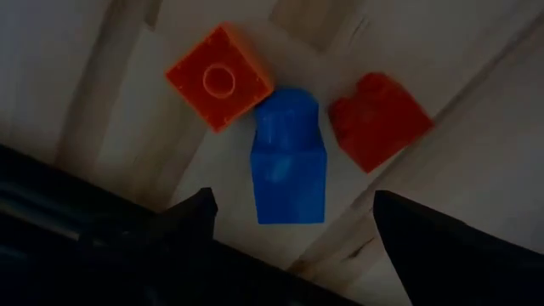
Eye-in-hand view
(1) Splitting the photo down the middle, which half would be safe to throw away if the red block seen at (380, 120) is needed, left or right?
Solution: left
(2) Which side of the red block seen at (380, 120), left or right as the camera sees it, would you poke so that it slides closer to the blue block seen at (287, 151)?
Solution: right
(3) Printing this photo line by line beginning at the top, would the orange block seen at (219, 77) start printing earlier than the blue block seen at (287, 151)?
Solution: yes
